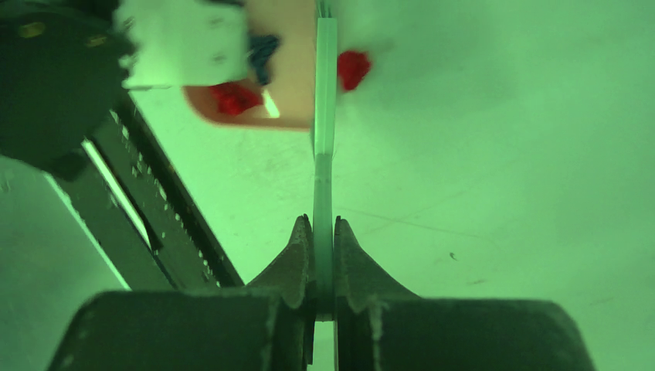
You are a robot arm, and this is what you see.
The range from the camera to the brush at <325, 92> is 15.2 cm.
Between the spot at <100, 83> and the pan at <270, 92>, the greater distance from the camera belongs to the pan at <270, 92>.
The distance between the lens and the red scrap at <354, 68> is 30.6 cm.
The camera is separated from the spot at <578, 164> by 33.3 cm.
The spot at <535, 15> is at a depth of 29.5 cm.
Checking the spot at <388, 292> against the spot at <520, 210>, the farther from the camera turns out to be the spot at <520, 210>.
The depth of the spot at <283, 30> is 31.9 cm.
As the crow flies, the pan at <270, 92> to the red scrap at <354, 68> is 9.0 cm.
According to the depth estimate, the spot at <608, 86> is 30.7 cm from the camera.
